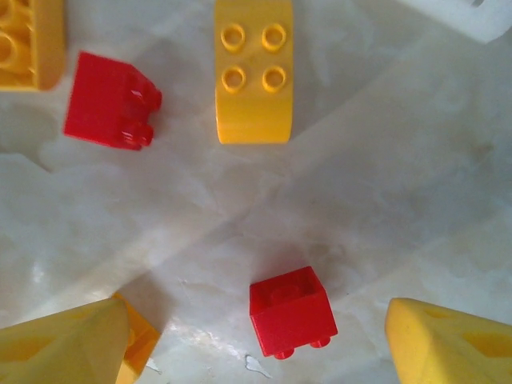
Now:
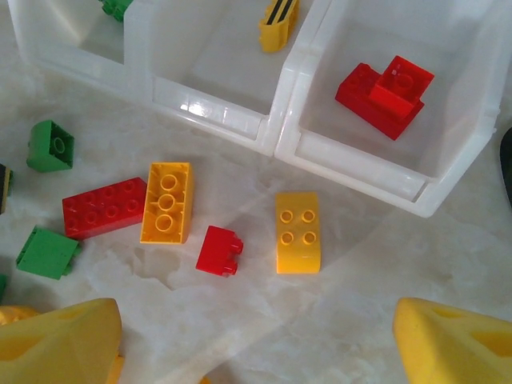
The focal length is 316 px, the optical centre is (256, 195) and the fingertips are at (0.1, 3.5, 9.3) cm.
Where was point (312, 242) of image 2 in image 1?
[279, 86]
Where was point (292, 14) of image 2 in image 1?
out of view
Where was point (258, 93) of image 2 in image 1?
out of view
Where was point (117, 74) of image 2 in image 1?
out of view
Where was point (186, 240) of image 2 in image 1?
[53, 85]
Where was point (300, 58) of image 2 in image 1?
out of view
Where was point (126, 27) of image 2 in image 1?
out of view
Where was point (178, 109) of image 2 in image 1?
out of view
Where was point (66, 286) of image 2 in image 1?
out of view
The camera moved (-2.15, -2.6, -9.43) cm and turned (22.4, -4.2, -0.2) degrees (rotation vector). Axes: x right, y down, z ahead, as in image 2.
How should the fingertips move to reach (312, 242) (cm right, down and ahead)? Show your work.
In image 1: (279, 86)
Lens distortion: small
With the camera's turn undone = (279, 86) rotated by (-22.4, 4.2, 0.2) degrees = (301, 213)
Disparity in y = 213 - 242 = -29 px
Pixels from centre = 213 - 195 = 18 px
Depth = (focal length · move down - pixels from centre · move ahead) / disparity = (316 · (-2.6) - 18 · (-9.43)) / (-29) = (-821.6 - (-169.74)) / (-29) = -651.86 / (-29) = 22.5 cm
Right of the camera = (x - centre x) · depth / focal length = (312 - 256) · 22.5 / 316 = 4.0 cm
Down from the camera = (y - centre y) · depth / focal length = (242 - 195) · 22.5 / 316 = 3.3 cm
Offset = (right, down, depth) - fingertips = (4.0, 3.3, 22.5) - (0.1, 3.5, 9.3) = (3.9, -0.2, 13.2) cm
If I closed now, would that point be between the fingertips? no
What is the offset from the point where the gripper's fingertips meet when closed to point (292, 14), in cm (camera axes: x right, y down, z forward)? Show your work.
In image 1: out of view, so can't triangulate
Depth by eye ≈ 27.4 cm
Right of the camera ≈ 3.2 cm
Down from the camera ≈ -15.9 cm
Offset = (right, down, depth) - fingertips = (3.2, -15.9, 27.4) - (0.1, 3.5, 9.3) = (3.1, -19.4, 18.1) cm
If I closed now, would that point be between the fingertips? no
